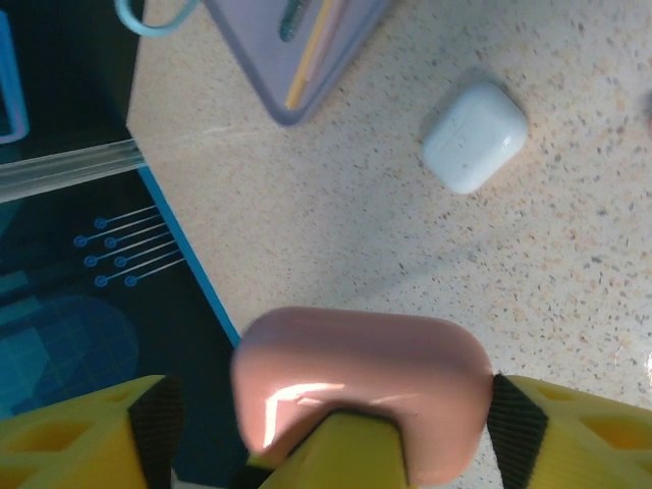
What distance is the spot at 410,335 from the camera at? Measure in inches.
3.4
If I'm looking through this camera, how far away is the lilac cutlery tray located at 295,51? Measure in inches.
12.1
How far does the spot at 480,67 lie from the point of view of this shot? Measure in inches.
8.6
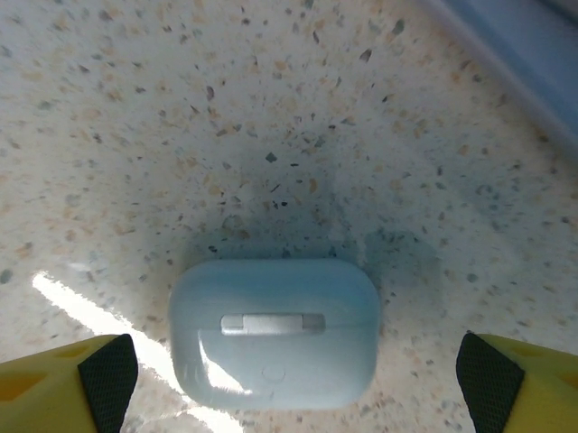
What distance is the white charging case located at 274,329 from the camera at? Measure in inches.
3.7
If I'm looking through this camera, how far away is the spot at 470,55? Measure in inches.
3.9
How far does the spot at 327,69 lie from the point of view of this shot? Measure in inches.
4.0
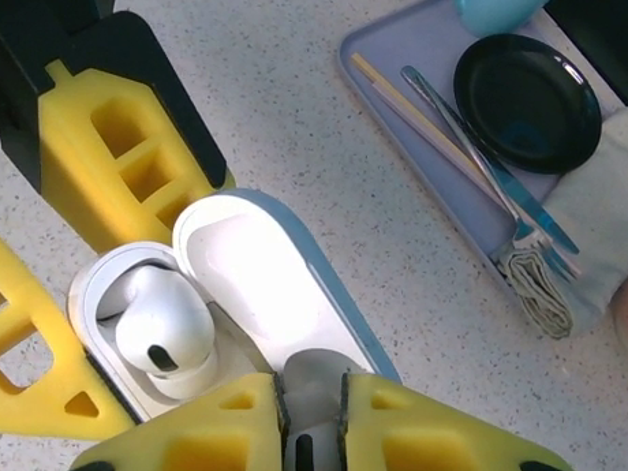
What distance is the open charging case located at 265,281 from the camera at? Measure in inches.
3.6
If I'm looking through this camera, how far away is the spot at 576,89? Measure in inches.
19.8
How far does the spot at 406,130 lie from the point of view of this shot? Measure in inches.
18.6
